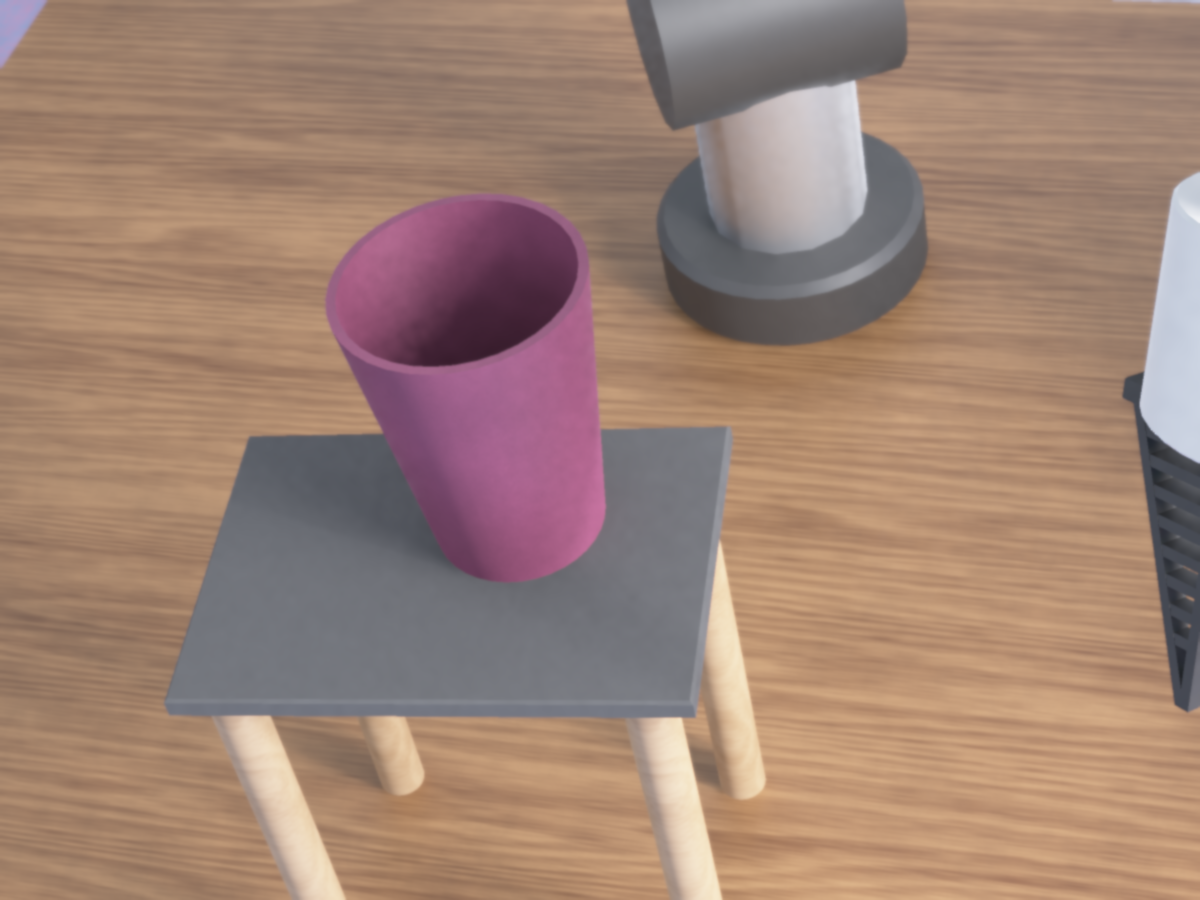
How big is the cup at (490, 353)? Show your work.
Actual size ≈ 11.7 cm
Opposite edges: (417, 206), (588, 547)
Size in the image = √((588 - 417)² + (547 - 206)²) = 381 px
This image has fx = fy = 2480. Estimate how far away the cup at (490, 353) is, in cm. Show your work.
Depth = focal length × actual size / size in the image = 2480 × 11.7 / 381 = 76.2 cm
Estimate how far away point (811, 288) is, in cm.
104.5
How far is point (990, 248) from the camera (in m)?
1.093
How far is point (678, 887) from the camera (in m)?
0.792
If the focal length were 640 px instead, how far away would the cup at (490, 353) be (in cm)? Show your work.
Depth = focal length × actual size / size in the image = 640 × 11.7 / 381 = 19.7 cm
